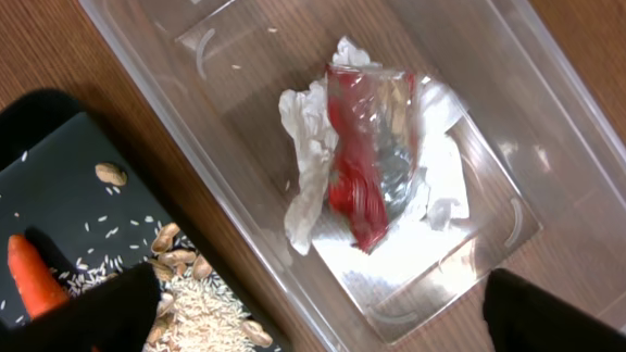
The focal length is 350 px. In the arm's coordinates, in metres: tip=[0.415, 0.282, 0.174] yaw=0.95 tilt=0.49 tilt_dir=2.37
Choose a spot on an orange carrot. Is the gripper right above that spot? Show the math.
Orange carrot: at (42, 293)
Where the gripper would land: (305, 217)
Gap right in the image ~ -0.185 m
Gap up in the image ~ -0.061 m
Image right, in the arm's axes = (cos(yaw), sin(yaw)) = (cos(0.95), sin(0.95)) = (0.582, 0.813)
Image up, in the arm's axes = (-sin(yaw), cos(yaw)) = (-0.813, 0.582)
Move = gap right * image right + gap up * image up = -0.185 * (0.582, 0.813) + (-0.061) * (-0.813, 0.582) = (-0.058, -0.186) m
Goal = tip + move = (0.415, 0.282) + (-0.058, -0.186) = (0.357, 0.096) m
Length of the move = sqrt((-0.058)**2 + (-0.186)**2) = 0.195 m
Lined up (within 0.02 m)? 0.195 >= 0.02, so no
